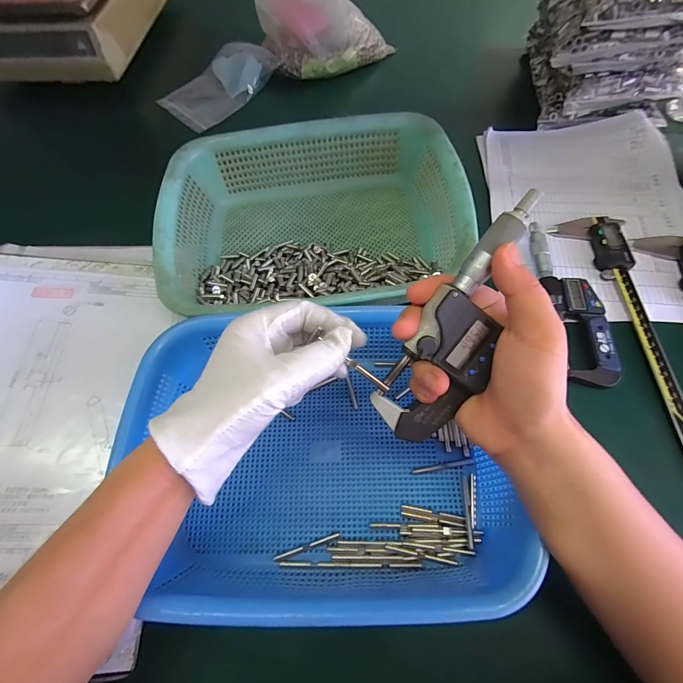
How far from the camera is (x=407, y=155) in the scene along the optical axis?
403 millimetres

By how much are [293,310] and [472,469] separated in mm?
203

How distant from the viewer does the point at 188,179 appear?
14.90 inches

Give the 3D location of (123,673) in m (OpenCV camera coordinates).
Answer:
(-0.153, 0.233, 0.244)

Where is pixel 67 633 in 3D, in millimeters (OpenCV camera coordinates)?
(-133, 142, 169)

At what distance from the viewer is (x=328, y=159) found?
412mm

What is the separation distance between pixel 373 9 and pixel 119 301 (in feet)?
2.114

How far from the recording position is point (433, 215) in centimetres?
42.8

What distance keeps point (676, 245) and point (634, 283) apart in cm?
6.5

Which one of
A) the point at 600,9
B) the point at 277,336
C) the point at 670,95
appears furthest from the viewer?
the point at 670,95

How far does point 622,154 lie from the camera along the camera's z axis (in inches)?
17.05

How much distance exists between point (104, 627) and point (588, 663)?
13.01 inches

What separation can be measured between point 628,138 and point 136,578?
25.64 inches

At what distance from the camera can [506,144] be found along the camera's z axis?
46.5 centimetres

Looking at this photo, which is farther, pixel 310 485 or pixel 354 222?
pixel 354 222

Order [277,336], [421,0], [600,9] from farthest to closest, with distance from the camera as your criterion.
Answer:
[421,0] > [600,9] > [277,336]

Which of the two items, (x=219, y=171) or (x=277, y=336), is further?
(x=219, y=171)

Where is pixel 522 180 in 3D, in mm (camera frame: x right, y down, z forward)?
(228, -202, 439)

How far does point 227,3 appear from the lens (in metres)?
0.749

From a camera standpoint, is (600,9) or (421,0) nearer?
(600,9)

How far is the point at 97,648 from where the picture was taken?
7.27 inches

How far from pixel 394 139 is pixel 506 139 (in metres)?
0.184

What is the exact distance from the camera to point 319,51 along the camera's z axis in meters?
0.524
